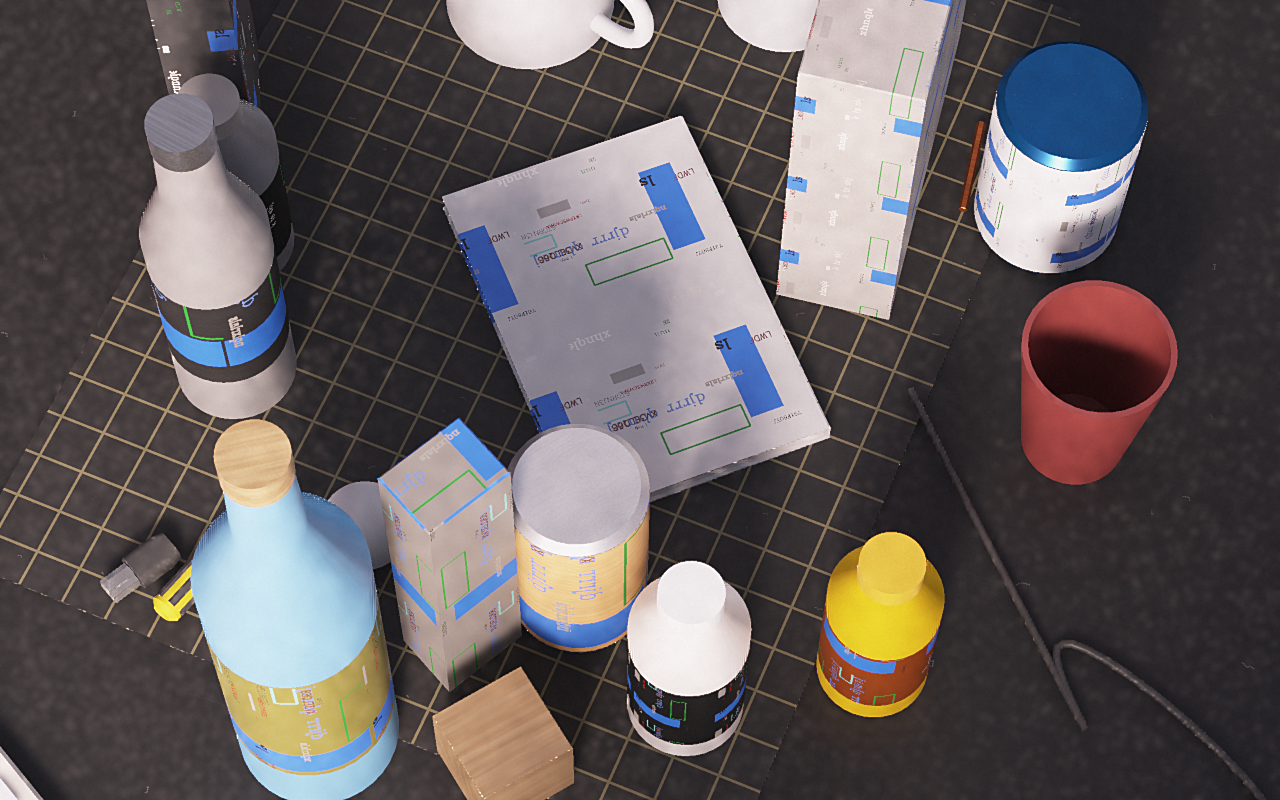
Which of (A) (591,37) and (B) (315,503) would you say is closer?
(B) (315,503)

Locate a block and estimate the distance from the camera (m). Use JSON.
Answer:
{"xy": [504, 743], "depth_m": 1.410}

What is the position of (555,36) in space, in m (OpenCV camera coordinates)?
(-0.044, -0.189, 1.605)

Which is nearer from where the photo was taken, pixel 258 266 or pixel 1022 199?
pixel 258 266

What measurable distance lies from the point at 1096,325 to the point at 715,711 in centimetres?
27.0

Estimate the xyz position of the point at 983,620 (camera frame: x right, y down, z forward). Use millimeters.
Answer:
(166, 107, 1491)

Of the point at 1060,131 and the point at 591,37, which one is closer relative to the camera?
the point at 1060,131

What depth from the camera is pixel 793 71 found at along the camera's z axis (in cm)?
162.9

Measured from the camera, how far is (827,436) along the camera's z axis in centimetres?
153.1

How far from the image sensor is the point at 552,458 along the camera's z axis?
1.39 meters

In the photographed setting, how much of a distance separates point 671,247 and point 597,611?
0.22 metres

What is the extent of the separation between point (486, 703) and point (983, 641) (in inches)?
9.72

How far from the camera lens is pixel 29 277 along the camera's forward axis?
5.157ft

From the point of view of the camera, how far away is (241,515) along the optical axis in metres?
1.21

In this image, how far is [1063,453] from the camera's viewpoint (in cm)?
148.7

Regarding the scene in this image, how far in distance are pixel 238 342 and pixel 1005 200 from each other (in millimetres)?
384

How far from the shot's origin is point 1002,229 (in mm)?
1553

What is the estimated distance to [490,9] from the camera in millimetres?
1585
